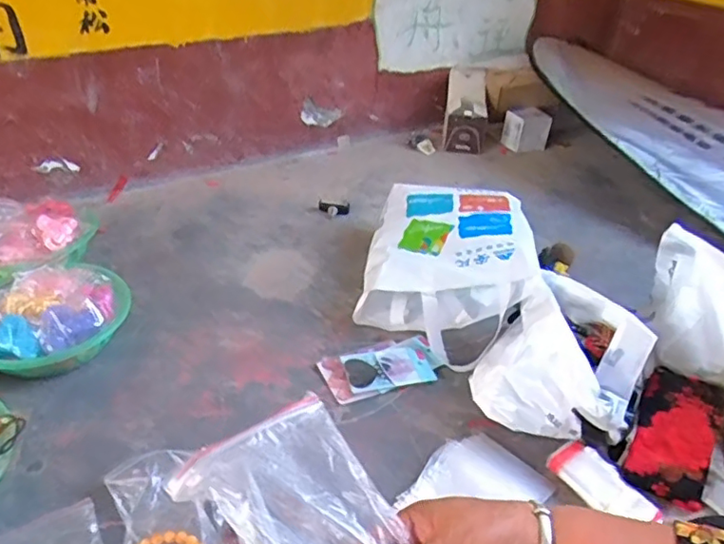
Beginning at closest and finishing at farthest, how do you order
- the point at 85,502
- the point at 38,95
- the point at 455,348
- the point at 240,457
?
the point at 240,457 → the point at 85,502 → the point at 455,348 → the point at 38,95

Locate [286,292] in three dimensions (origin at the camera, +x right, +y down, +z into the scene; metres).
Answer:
(-0.137, 0.037, 1.065)

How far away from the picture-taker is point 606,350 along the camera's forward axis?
31.09 inches

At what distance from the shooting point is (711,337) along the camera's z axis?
82.9 centimetres

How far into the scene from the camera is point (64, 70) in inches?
46.28

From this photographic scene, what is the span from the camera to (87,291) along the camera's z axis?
34.84 inches

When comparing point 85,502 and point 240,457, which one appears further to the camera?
point 85,502

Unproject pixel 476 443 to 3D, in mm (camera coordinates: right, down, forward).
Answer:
(156, 233, 795)

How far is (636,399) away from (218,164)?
1.081 meters

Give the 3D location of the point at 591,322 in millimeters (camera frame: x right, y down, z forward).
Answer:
(352, 78, 898)

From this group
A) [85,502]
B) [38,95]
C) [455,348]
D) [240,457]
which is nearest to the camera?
[240,457]

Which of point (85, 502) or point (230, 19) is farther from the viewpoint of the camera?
point (230, 19)

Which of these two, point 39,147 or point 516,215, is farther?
point 39,147

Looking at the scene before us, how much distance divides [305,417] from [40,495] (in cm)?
51.0

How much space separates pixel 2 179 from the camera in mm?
1197

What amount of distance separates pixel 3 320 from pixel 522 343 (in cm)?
73.0

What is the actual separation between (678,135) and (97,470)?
1486 mm

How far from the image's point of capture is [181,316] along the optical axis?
98.3cm

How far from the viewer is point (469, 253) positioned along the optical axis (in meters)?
0.979

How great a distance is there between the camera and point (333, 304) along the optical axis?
105.0 cm

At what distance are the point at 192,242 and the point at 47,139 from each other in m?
0.378

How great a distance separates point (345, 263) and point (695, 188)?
823 millimetres

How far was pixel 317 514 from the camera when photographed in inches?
13.65
